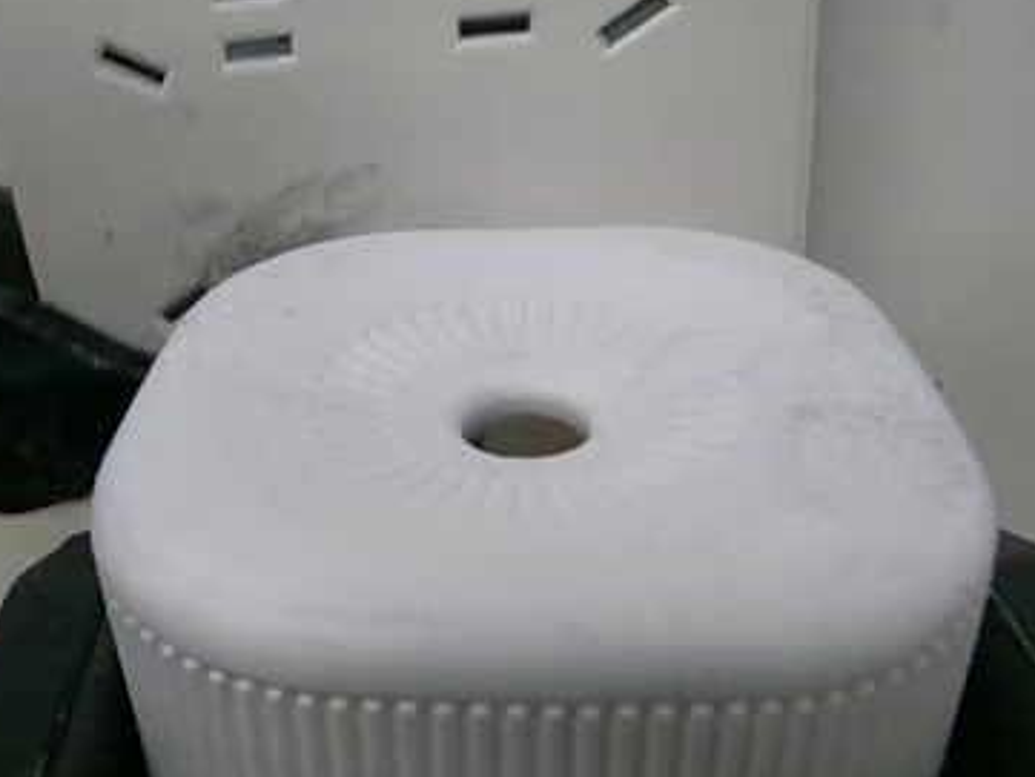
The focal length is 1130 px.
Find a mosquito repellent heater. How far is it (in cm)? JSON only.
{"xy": [543, 563], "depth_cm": 6.2}
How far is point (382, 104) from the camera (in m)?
0.105
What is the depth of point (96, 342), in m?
0.114
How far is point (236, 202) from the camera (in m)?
0.112
